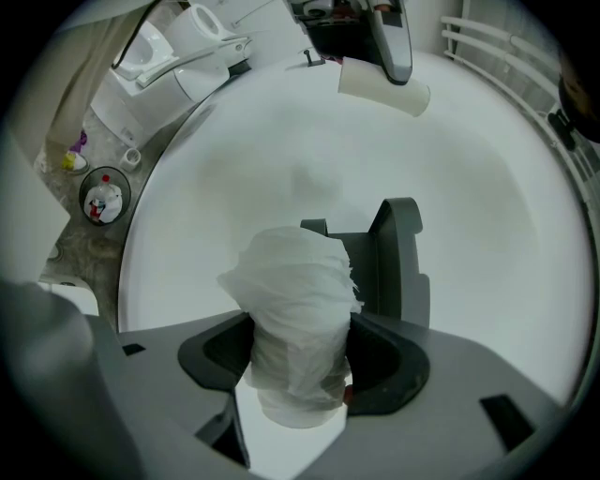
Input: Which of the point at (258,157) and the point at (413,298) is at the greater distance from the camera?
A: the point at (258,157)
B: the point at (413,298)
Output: A
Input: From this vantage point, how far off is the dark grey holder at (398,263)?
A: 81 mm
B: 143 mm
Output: A
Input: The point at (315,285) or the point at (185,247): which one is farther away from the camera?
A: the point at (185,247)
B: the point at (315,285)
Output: A
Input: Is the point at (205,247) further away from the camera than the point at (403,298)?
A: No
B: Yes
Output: B
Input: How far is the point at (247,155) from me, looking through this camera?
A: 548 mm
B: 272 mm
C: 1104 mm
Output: B
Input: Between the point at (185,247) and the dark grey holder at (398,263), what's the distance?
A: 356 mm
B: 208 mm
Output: A
